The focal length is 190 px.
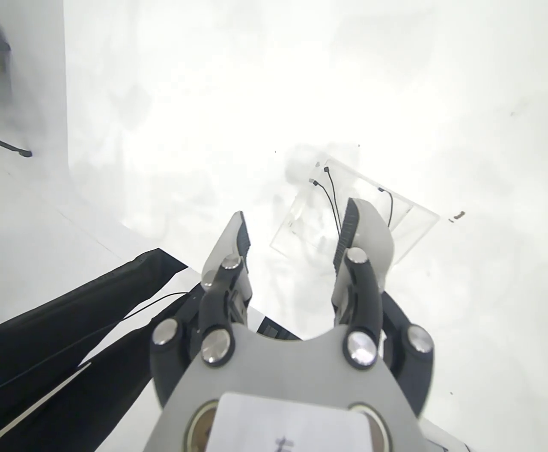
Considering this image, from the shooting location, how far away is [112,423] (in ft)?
1.479

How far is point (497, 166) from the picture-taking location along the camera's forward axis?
0.466 ft

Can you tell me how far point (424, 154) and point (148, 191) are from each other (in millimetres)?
310

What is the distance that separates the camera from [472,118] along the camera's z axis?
140 millimetres

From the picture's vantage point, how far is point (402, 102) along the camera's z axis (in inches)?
5.89

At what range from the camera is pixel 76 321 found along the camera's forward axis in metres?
0.448

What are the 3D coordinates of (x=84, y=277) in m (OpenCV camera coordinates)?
(-1.804, 0.578, 1.666)

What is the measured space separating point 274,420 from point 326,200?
157 millimetres

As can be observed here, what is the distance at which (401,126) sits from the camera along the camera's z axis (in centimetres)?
15.4

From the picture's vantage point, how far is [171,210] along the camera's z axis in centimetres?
24.6

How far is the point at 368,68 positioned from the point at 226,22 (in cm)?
13.6

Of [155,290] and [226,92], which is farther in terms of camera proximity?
[155,290]

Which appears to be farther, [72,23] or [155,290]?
[155,290]

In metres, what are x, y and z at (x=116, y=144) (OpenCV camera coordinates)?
(-0.225, -0.087, 0.247)

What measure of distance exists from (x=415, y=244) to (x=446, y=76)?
132 millimetres

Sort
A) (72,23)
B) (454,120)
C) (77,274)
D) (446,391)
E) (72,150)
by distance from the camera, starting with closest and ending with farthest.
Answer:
(454,120), (446,391), (72,23), (72,150), (77,274)

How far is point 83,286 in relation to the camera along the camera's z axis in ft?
1.752
